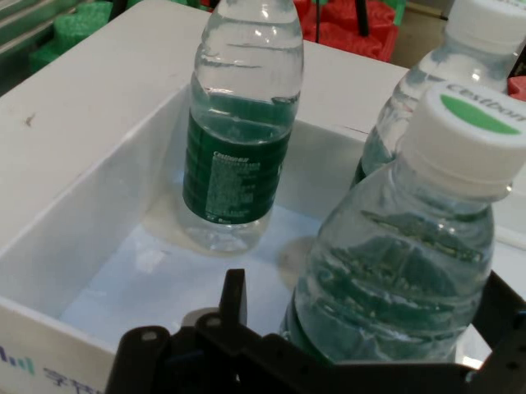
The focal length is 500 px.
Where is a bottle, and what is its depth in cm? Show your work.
Position in the image: (388, 290)
Opposite edges: (343, 200), (490, 256)
Span in pixels = √((490 − 343)² + (256 − 200)²) = 157 px
Real span ≈ 4.8 cm
Distance = focal length × real span ÷ span in pixels = 500 × 4.8 ÷ 157 = 15.3 cm
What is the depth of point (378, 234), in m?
0.15
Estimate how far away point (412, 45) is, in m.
2.03
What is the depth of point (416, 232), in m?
0.14
